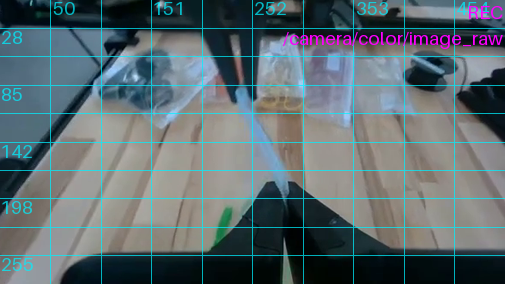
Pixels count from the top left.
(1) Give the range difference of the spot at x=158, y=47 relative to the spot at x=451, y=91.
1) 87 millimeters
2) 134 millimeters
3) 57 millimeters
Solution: 1) 87 millimeters
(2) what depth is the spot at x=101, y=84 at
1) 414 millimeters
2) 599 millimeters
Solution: 1) 414 millimeters
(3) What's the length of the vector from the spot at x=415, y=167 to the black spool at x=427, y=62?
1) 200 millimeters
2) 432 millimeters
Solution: 1) 200 millimeters
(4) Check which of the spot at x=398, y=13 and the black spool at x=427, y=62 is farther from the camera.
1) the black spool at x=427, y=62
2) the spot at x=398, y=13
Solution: 2) the spot at x=398, y=13
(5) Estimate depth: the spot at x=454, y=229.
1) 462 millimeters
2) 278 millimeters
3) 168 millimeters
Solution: 2) 278 millimeters
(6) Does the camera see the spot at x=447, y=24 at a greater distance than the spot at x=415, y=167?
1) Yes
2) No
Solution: 1) Yes
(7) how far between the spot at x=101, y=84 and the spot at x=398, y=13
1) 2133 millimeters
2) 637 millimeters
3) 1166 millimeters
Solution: 2) 637 millimeters
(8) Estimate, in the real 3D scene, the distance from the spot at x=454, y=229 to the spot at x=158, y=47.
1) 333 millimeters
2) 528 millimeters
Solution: 2) 528 millimeters
